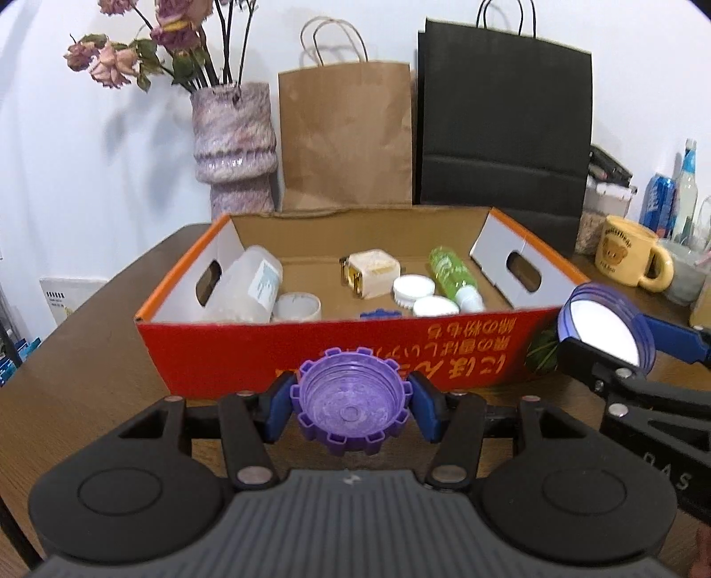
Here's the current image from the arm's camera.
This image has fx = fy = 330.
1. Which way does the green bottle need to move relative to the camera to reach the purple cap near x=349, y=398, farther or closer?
closer
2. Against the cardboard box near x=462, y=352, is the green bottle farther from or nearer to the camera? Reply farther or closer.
farther
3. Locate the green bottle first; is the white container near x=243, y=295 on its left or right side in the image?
left
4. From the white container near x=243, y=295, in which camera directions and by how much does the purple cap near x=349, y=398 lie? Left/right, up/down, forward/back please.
right by 0.077 m; down by 0.046 m; back by 0.087 m
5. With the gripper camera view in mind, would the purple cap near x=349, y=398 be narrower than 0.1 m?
yes
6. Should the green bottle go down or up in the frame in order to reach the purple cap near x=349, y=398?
down
